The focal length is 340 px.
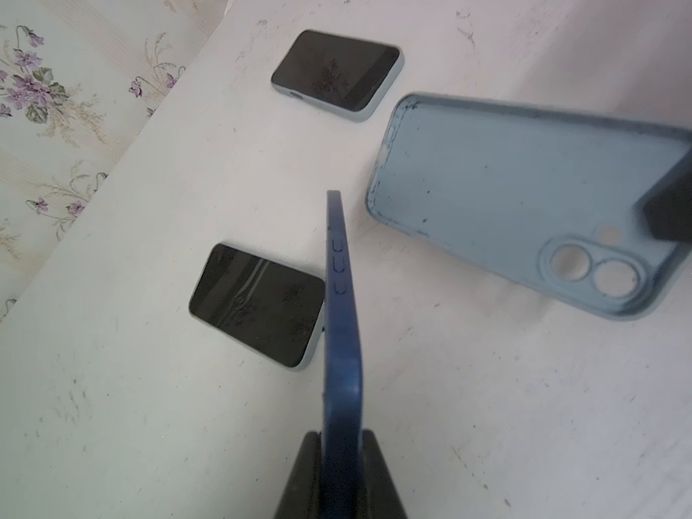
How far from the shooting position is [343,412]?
66 millimetres

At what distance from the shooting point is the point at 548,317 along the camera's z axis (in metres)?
0.21

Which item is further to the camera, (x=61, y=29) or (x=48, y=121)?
(x=48, y=121)

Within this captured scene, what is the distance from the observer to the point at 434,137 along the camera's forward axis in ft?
0.67

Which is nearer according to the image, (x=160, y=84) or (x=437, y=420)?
(x=437, y=420)

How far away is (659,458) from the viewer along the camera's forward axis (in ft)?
0.56

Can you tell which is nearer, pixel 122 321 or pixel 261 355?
pixel 261 355

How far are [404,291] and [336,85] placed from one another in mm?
206

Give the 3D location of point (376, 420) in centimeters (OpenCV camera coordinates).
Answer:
(2.1, 10.3, 23.3)

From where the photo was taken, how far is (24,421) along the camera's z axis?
41.3 centimetres

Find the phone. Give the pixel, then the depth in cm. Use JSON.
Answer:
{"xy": [261, 304], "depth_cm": 29.5}

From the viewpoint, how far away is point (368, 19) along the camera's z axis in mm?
357

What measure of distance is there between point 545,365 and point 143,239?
1.422ft

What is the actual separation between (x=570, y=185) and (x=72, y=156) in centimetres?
61.9

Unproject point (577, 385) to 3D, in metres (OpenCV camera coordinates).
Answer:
(0.129, 0.066, 0.193)

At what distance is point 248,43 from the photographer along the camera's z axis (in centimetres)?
44.6

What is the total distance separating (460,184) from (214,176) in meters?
0.30

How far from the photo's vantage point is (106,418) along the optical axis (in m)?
0.35
